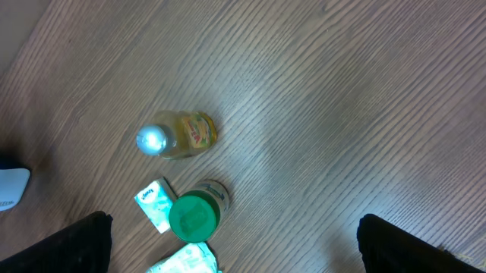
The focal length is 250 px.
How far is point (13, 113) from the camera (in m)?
0.46
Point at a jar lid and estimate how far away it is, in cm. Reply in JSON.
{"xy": [193, 217], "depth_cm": 32.4}
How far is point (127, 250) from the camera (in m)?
0.44
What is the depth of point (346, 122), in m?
0.36
